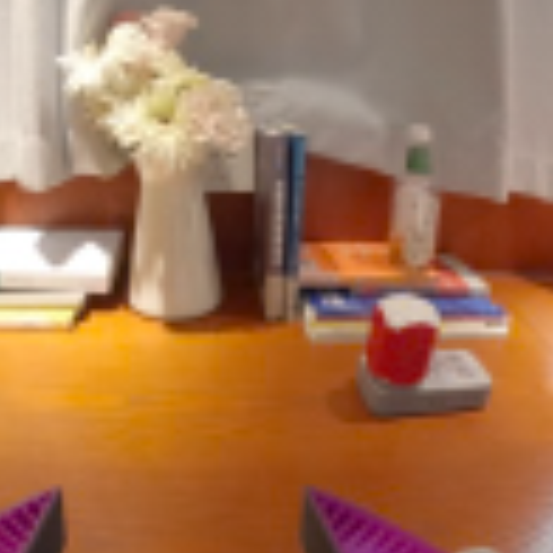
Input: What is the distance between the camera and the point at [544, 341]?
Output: 632 mm
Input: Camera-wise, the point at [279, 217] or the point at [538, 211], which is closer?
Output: the point at [279, 217]
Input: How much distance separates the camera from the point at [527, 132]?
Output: 763 mm
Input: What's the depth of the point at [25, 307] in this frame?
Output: 600 mm
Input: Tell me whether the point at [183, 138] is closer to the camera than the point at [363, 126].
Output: yes
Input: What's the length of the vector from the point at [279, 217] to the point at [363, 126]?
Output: 248 mm
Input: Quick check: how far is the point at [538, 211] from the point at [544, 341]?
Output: 315 mm
